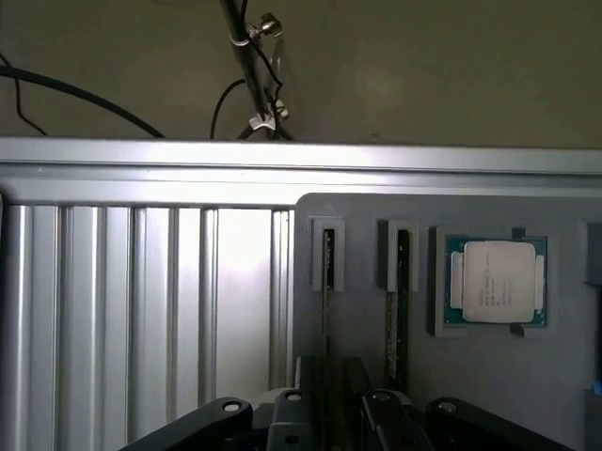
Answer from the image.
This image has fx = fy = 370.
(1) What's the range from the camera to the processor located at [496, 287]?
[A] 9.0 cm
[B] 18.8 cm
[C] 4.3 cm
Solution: B
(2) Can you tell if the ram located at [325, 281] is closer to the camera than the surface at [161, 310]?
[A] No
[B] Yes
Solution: B
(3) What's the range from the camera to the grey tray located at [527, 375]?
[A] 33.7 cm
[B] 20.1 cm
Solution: B
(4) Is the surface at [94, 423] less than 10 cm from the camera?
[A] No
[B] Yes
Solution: A
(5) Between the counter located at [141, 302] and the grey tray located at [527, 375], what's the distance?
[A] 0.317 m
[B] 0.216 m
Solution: B
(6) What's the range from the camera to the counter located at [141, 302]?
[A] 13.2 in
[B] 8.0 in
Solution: B
